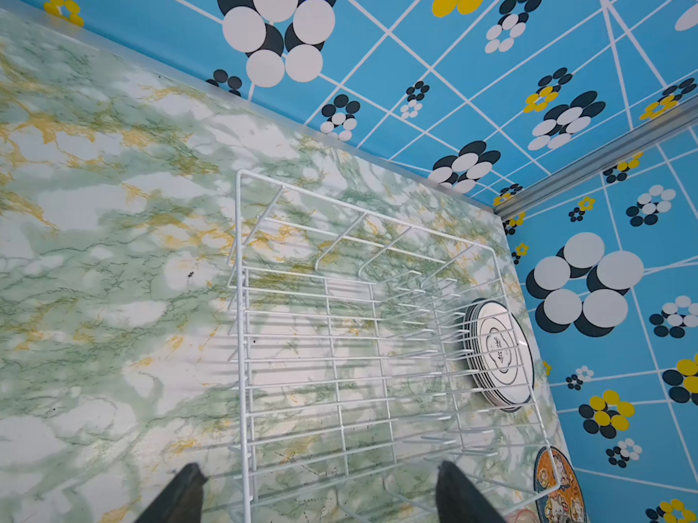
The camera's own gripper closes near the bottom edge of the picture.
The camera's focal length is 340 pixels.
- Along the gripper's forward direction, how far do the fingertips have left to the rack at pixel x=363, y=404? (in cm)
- 28.2 cm
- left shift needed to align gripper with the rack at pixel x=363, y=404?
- no
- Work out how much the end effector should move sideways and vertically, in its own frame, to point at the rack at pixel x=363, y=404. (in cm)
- right by 6.5 cm and down by 25.4 cm
